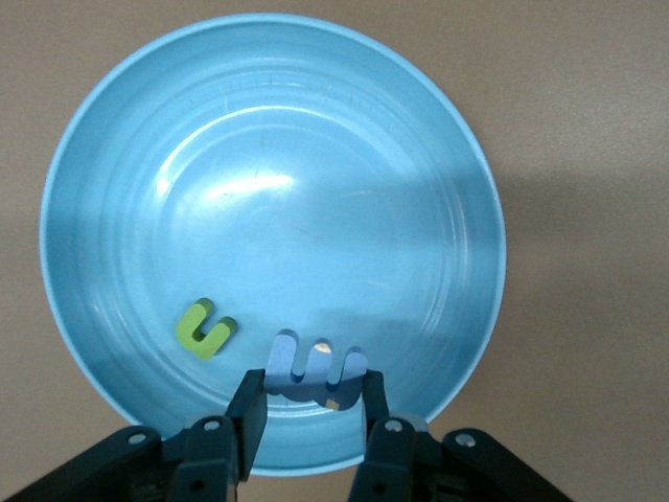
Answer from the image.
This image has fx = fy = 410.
The spot at 246,30 is how far from the camera? Tell me briefly.

Estimated at 16.0 centimeters.

Camera-to-spot at 383,152 range? Tell me briefly.

18.2 centimeters or so.

Straight-line distance, the spot at 444,144 to the spot at 155,437? Tell me briefly.

Roughly 14.7 centimeters.

